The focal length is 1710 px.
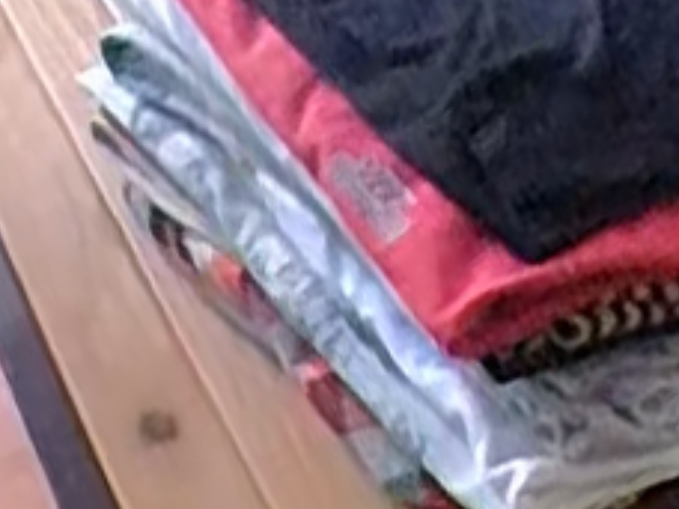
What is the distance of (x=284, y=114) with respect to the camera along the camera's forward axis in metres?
0.57

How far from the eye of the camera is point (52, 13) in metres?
1.03

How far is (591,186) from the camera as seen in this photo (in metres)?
0.50

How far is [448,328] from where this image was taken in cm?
47.5

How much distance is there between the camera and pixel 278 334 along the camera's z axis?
26.03 inches

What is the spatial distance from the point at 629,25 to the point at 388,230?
10.7 cm

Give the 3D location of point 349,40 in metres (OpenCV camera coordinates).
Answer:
(0.003, -0.072, 0.569)

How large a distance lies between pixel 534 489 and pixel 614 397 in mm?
37

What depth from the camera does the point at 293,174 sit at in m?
0.61

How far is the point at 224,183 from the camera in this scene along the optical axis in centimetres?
64.8

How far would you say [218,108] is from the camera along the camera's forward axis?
2.116 ft

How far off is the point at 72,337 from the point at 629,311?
11.78 inches

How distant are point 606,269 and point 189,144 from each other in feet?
0.77

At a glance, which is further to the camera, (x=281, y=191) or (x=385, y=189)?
(x=281, y=191)

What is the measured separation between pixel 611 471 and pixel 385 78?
0.14 meters

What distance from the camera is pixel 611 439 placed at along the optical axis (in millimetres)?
520

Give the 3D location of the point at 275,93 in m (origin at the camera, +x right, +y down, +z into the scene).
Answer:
(-0.022, -0.055, 0.577)

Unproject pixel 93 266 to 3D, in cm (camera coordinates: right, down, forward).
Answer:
(-10.9, 0.5, 75.2)

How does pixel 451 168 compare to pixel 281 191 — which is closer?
pixel 451 168

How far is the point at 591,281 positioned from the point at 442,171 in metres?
0.06
